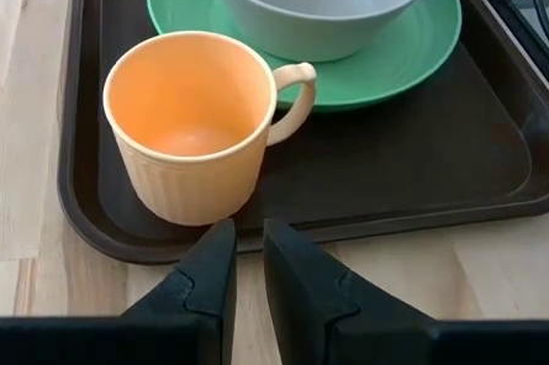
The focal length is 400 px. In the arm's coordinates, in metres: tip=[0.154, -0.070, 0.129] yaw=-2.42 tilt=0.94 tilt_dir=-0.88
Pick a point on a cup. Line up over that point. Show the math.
Cup: at (184, 118)
Where the gripper would land: (227, 340)
Offset right in the picture: about -0.028 m
Offset up in the picture: about 0.126 m
Picture right, in the arm's axes = (cos(yaw), sin(yaw)) = (cos(-2.42), sin(-2.42)) = (-0.751, -0.661)
Picture up, in the arm's axes = (-sin(yaw), cos(yaw)) = (0.661, -0.751)
Move = offset right * picture right + offset up * picture up = -0.028 * (-0.751, -0.661) + 0.126 * (0.661, -0.751) = (0.104, -0.076) m
New position = tip + move = (0.154, -0.070) + (0.104, -0.076) = (0.258, -0.146) m
Length of the move = sqrt(0.104^2 + (-0.076)^2) = 0.129 m
Lined up before moving (within 0.02 m)? 0.129 >= 0.02, so no
